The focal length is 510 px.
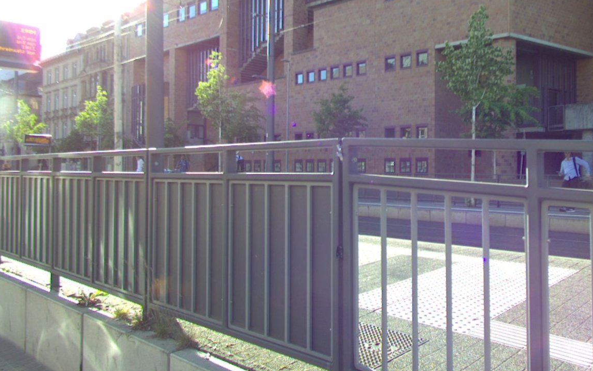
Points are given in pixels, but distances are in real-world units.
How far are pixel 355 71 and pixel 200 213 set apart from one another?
67.3 ft

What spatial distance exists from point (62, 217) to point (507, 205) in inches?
514

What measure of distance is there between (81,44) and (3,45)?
6274cm

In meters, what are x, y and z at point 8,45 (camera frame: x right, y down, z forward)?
(-4.95, -2.36, 9.26)

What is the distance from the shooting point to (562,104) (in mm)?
30619

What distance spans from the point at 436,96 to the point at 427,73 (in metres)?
1.44

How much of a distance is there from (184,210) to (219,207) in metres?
2.40

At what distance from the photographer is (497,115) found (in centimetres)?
2415

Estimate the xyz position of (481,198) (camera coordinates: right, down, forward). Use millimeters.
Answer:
(5501, 373, 14897)

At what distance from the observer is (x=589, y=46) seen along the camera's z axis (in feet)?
98.7

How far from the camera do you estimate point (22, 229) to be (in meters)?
4.39

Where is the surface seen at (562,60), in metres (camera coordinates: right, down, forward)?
(16.80, -7.64, 30.70)

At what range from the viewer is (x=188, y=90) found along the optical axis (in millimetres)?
51270

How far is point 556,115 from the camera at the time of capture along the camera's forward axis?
3454cm

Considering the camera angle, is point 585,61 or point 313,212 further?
point 585,61

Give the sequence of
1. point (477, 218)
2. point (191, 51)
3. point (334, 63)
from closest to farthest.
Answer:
1. point (477, 218)
2. point (334, 63)
3. point (191, 51)

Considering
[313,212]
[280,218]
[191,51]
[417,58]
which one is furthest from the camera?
[191,51]

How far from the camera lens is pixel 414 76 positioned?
3048 centimetres

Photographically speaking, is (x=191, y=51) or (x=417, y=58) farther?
(x=191, y=51)

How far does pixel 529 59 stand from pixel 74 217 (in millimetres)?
35134

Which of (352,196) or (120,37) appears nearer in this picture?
(120,37)

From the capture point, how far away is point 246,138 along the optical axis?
219 centimetres

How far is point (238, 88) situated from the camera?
143 feet
